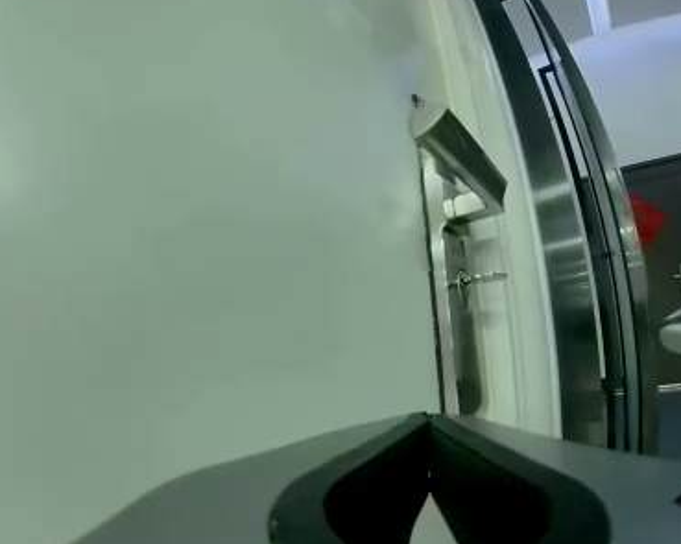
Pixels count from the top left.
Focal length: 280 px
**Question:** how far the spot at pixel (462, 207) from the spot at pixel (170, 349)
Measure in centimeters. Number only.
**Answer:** 22.5

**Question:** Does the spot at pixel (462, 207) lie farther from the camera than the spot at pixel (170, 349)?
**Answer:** Yes

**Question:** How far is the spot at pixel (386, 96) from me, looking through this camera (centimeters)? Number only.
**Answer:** 22.2

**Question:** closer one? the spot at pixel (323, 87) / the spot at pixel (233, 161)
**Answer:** spot at pixel (233, 161)

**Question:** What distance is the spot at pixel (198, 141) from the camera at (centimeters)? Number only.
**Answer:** 12.0

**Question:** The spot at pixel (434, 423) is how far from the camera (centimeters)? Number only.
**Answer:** 9.2

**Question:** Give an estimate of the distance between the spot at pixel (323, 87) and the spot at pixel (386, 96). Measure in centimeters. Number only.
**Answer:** 7.5

